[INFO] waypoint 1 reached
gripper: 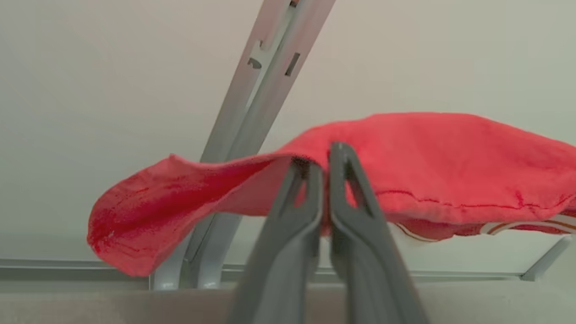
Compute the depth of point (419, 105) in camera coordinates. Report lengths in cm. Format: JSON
{"value_cm": 62.4}
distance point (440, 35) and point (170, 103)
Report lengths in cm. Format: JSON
{"value_cm": 37.1}
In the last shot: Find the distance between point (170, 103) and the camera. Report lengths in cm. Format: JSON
{"value_cm": 51.0}
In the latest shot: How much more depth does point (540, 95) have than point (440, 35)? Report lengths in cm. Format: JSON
{"value_cm": 13.0}
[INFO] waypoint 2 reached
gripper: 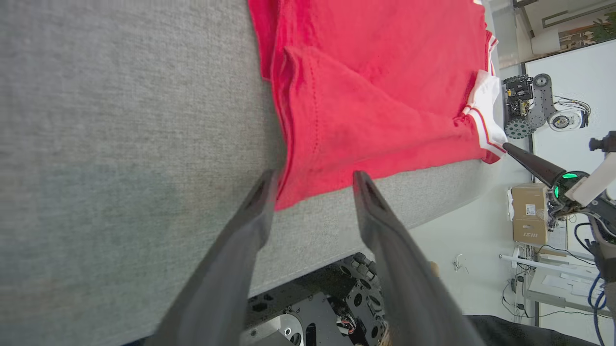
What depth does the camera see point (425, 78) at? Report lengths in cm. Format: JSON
{"value_cm": 22.4}
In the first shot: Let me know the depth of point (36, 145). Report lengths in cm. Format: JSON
{"value_cm": 49.9}
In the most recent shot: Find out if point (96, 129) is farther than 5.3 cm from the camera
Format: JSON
{"value": true}
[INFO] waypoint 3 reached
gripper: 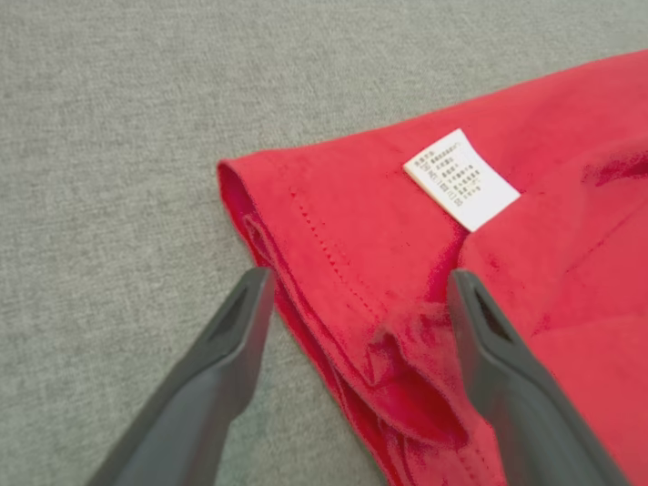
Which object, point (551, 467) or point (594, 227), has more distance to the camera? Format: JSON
{"value": "point (594, 227)"}
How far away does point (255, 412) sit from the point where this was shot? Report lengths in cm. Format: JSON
{"value_cm": 11.4}
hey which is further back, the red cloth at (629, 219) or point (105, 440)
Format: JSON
{"value": "red cloth at (629, 219)"}
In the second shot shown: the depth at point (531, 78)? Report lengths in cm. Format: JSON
{"value_cm": 204.9}
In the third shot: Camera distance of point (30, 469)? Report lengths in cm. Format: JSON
{"value_cm": 9.8}
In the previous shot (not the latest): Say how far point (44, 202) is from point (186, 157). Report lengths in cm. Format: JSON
{"value_cm": 4.8}
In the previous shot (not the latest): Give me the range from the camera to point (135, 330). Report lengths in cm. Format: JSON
{"value_cm": 10.1}
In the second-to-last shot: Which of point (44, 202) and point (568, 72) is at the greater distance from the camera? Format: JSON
{"value": "point (568, 72)"}
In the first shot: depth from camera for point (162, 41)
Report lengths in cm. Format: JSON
{"value_cm": 45.8}
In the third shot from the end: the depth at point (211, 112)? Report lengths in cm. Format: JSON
{"value_cm": 53.6}
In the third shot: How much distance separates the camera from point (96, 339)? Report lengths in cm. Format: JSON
{"value_cm": 11.4}
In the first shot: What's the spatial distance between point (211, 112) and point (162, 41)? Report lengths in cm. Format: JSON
{"value_cm": 11.2}
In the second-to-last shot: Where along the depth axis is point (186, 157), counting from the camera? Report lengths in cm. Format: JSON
{"value_cm": 10.2}
